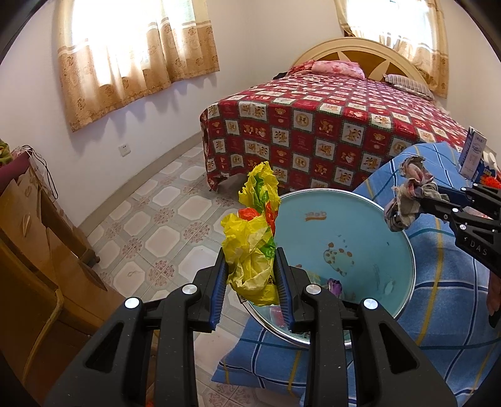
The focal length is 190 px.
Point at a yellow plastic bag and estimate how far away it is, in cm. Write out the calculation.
Position in the image: (249, 246)
Endpoints: (224, 233), (274, 233)
Apparent size = 274 - 224 = 50 px
True size ~ 2.8 cm
Depth = focal length * true size / apparent size = 190 * 2.8 / 50 = 10.6 cm
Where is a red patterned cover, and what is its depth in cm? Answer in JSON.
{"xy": [322, 130], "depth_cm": 66.1}
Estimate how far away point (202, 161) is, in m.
1.607
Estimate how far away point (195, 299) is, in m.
0.070
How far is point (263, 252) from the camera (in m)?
0.103
